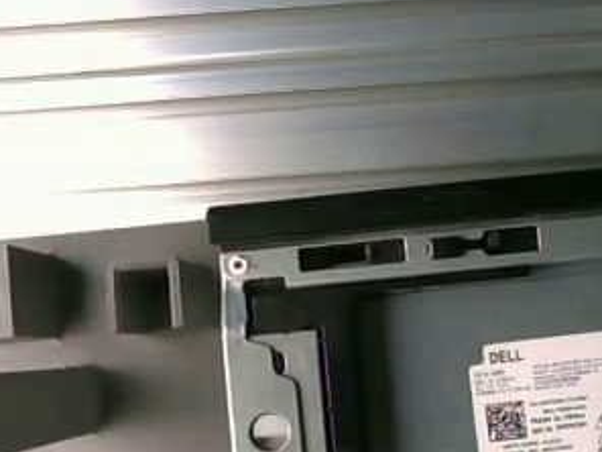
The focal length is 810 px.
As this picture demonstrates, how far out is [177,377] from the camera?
0.372m

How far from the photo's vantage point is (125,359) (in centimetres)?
37.7

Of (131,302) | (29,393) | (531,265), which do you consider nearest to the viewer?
(531,265)

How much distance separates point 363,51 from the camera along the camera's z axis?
38.4 cm

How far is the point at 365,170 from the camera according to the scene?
37.6 cm

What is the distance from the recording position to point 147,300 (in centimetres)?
36.4

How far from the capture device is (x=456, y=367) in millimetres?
205

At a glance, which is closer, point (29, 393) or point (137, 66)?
point (29, 393)

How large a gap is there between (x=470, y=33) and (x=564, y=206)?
19.9 centimetres

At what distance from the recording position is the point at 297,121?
38.5 centimetres

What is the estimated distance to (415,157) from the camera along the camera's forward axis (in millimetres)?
373

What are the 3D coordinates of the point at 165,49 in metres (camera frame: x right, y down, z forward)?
(-0.061, -0.081, 0.400)

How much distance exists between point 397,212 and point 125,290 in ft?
0.576

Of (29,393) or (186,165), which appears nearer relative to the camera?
(29,393)

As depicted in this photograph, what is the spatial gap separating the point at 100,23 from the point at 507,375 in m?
0.283

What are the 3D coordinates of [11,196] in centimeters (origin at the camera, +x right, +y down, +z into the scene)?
(-13.2, -1.2, 40.3)

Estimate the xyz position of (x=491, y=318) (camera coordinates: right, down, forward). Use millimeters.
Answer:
(50, 24, 205)

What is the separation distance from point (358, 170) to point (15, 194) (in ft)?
0.526

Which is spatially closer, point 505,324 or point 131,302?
point 505,324

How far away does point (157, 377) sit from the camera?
0.374 m

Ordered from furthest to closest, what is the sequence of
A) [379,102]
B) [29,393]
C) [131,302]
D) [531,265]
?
1. [379,102]
2. [131,302]
3. [29,393]
4. [531,265]
